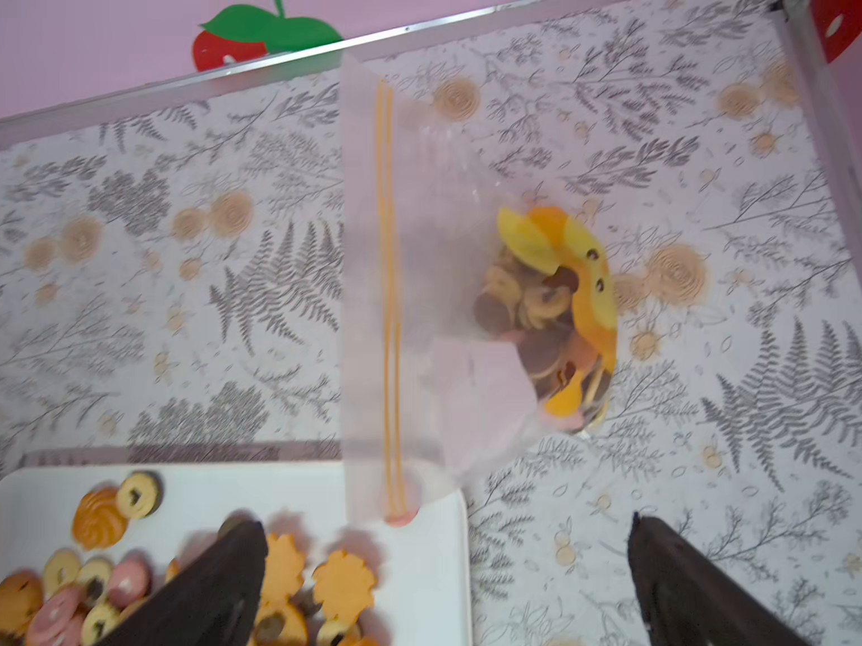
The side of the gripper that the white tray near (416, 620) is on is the left.
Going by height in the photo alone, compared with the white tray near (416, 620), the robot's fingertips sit higher.
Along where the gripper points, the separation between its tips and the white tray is 8.6 centimeters.
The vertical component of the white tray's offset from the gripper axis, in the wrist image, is 19.5 centimeters down.
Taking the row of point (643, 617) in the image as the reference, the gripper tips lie above it.
